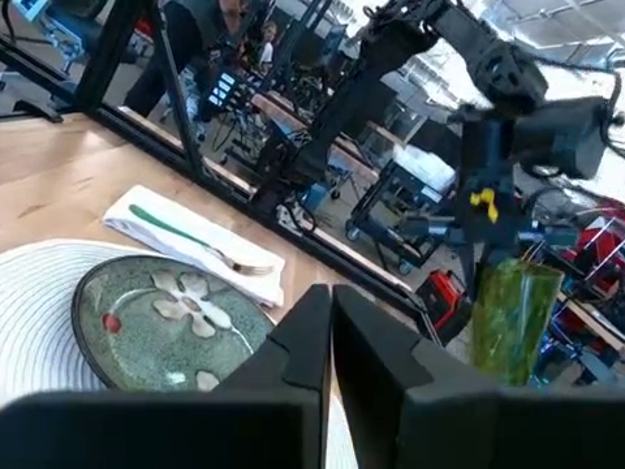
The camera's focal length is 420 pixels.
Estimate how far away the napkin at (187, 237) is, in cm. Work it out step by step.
True size ≈ 23.8 cm
Endpoints: (118, 202), (279, 283)
Size in the image = √((279 - 118)² + (283 - 202)²) = 180 px
Depth = focal length · true size / size in the image = 420 · 23.8 / 180 = 55.5 cm
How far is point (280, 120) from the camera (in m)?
2.236
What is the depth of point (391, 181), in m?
3.704
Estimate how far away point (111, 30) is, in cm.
68.1
